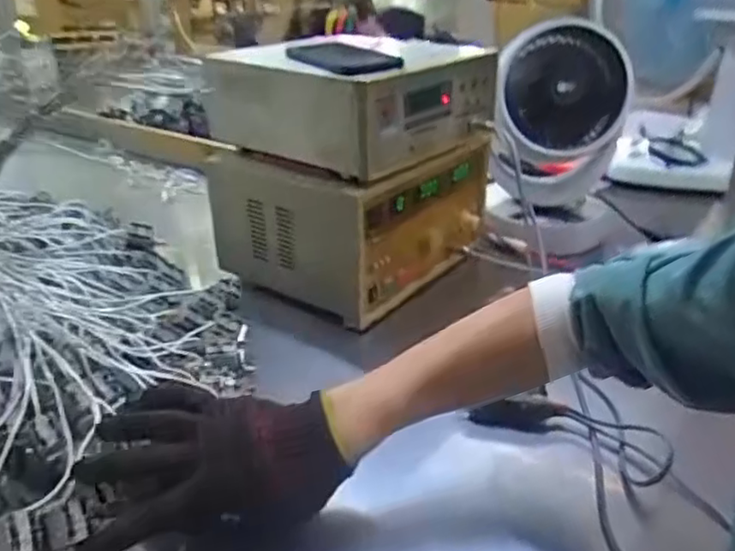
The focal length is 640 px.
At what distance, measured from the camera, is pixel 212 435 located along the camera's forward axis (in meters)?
0.487

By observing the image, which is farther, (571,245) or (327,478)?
(571,245)

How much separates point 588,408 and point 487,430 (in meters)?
0.099

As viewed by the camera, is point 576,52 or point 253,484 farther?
point 576,52

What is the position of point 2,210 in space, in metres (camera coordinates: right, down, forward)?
(-0.533, -0.095, 0.940)

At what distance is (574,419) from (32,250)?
2.155 ft

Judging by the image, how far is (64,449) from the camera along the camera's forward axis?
0.540 m

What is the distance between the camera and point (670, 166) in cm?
118.2

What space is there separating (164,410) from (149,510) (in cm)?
7.8

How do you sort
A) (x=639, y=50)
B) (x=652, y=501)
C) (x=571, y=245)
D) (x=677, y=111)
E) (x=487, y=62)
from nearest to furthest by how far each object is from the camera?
1. (x=652, y=501)
2. (x=487, y=62)
3. (x=571, y=245)
4. (x=639, y=50)
5. (x=677, y=111)

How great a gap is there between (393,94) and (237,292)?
29.6 cm

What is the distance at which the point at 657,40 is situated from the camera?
3.831 ft

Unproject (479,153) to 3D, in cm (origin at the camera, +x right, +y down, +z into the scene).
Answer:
(15.7, -17.1, 90.0)

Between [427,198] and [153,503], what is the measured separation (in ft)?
1.668

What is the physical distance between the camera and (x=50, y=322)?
2.018ft

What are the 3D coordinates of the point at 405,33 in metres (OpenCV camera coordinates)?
(0.121, -0.767, 2.037)

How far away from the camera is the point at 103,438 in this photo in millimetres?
499

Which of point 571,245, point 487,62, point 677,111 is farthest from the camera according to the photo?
point 677,111

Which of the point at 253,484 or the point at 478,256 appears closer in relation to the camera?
the point at 253,484

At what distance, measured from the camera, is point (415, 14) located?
2.105 meters

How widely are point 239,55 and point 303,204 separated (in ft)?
0.713

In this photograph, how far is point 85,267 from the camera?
759 millimetres

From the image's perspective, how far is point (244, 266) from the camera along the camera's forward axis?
0.857 meters
